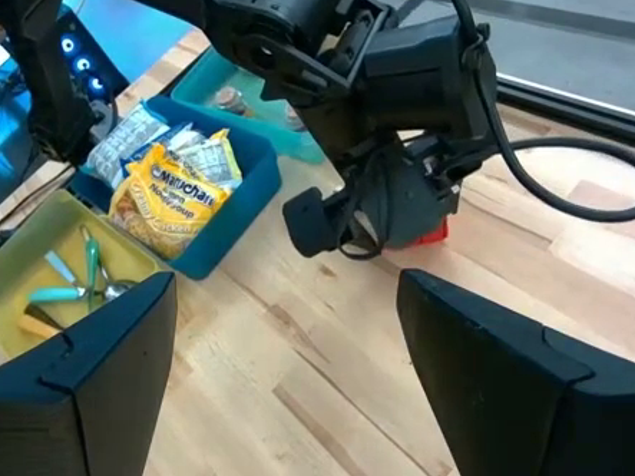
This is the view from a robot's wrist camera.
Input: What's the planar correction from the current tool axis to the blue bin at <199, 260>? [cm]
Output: Left 7.1 centimeters and down 17.7 centimeters.
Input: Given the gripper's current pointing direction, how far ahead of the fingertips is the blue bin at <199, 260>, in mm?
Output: About 380 millimeters.
